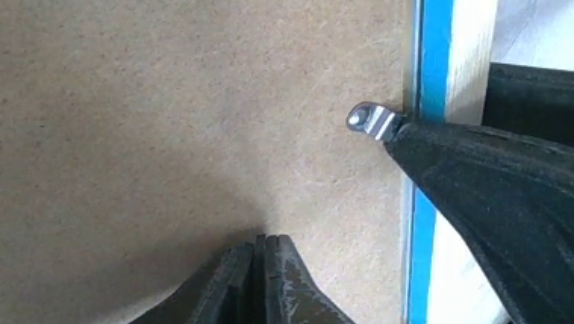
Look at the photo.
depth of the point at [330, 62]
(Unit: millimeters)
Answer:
133 mm
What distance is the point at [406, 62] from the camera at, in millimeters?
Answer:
147 mm
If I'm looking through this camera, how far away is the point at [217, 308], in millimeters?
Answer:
104 mm
